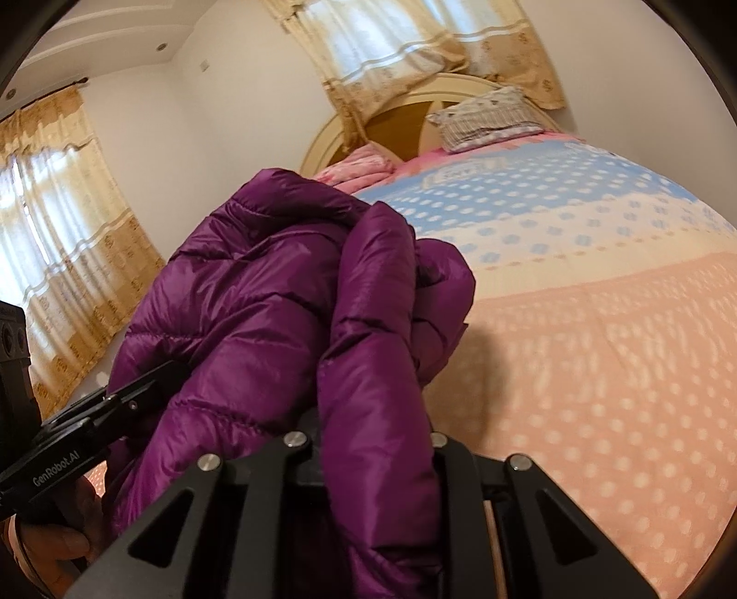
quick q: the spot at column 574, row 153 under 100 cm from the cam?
yes
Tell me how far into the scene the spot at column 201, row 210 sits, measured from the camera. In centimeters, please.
178.2 cm
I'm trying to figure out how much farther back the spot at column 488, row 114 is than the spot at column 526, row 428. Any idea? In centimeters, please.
89.7 cm
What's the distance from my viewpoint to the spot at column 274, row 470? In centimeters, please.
6.5 cm
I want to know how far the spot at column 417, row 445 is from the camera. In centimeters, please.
6.7 cm
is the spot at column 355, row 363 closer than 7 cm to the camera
no
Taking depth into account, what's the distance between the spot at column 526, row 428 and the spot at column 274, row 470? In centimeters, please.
16.7 cm
